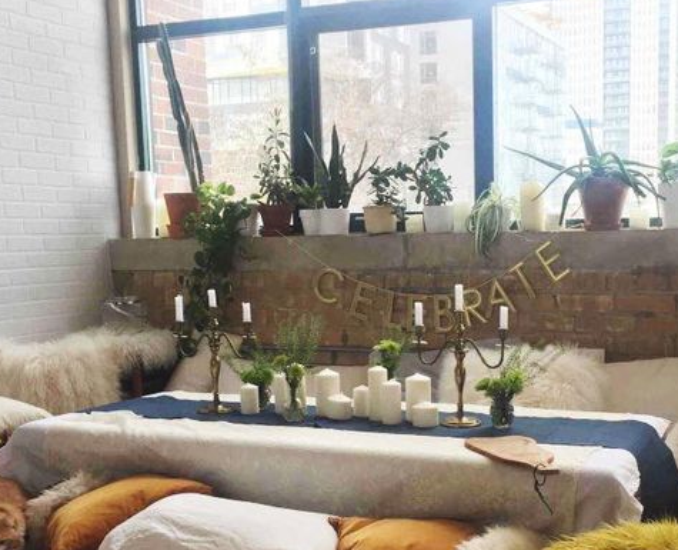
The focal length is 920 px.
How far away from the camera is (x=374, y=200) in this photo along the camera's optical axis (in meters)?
4.68

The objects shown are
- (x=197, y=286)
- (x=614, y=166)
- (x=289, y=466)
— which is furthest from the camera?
(x=197, y=286)

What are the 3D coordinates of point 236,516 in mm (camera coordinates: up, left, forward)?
(-742, 316, 2835)

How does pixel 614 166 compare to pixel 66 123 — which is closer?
pixel 614 166

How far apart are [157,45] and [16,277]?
1.52 metres

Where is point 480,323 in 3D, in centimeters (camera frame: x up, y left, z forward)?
(-23, -67, 434)

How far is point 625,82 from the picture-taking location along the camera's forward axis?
14.2ft

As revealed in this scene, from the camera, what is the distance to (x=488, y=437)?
9.78 feet

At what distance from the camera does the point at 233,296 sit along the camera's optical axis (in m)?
4.98

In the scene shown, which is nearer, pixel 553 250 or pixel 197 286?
pixel 553 250

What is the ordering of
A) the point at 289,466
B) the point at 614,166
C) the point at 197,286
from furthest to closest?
the point at 197,286, the point at 614,166, the point at 289,466

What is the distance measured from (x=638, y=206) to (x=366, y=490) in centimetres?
213

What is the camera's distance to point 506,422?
3.11m

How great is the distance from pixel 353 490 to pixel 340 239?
6.31ft

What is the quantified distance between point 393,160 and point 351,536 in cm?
252

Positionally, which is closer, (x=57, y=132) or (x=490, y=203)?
(x=490, y=203)

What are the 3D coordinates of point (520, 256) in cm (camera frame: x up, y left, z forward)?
(9, -84, 427)

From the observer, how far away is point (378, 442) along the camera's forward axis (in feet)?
9.86

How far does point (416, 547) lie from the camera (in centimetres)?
265

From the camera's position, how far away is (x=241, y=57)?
532 centimetres

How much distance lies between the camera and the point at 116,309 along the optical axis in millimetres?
5152

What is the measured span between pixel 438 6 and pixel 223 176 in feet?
5.07

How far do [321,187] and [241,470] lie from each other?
78.9 inches
